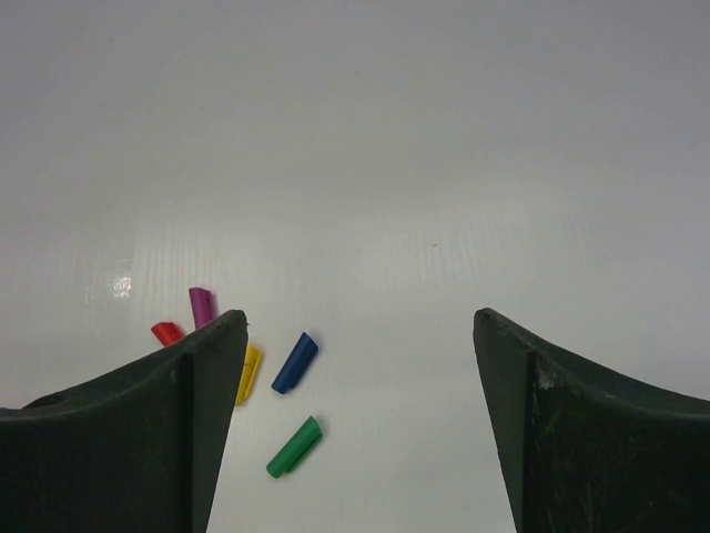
Which lateral direction should the end effector move to line up with the magenta cap near (x=201, y=297)? -> left
In the direction the gripper is pointing, would moving 80 mm take the fingertips beyond the yellow cap near (x=255, y=360)? Return a boolean. -> True
fingertips to the left of the yellow cap near (x=255, y=360)? Return a boolean. -> False
